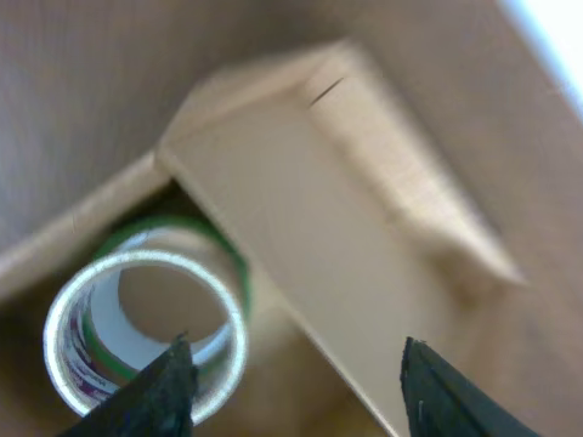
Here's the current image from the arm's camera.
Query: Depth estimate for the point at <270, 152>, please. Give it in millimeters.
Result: About 214 mm
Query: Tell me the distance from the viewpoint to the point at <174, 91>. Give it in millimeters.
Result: About 265 mm
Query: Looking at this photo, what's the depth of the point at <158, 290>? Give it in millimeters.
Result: About 262 mm
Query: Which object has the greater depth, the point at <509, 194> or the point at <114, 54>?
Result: The point at <509, 194>
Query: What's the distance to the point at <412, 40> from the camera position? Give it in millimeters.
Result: About 293 mm
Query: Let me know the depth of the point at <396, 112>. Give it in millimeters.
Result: About 282 mm
